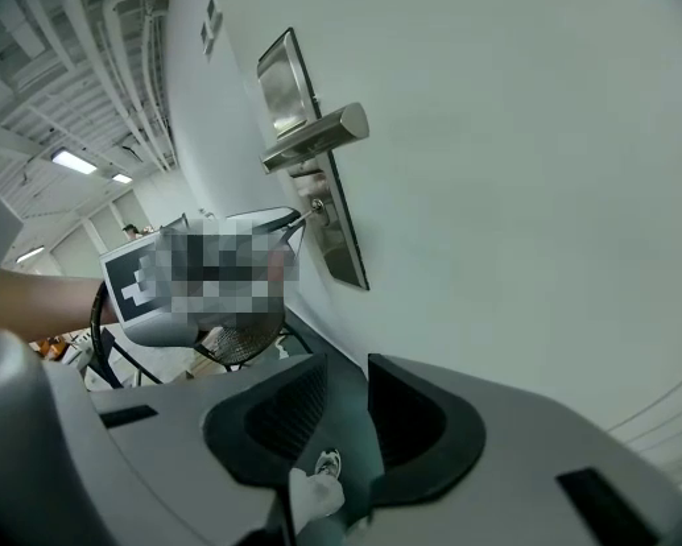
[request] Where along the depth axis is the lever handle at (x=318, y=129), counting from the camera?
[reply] Approximately 0.101 metres
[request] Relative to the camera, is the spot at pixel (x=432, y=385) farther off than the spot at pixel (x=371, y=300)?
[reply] Nope
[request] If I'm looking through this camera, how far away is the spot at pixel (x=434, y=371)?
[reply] Approximately 0.082 metres
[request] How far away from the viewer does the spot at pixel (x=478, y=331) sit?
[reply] Approximately 0.195 metres
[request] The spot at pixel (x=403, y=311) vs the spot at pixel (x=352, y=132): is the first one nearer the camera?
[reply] Nope
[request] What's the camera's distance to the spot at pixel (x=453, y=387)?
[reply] Approximately 0.066 metres
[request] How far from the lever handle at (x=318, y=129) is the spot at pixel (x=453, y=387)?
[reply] Approximately 0.147 metres
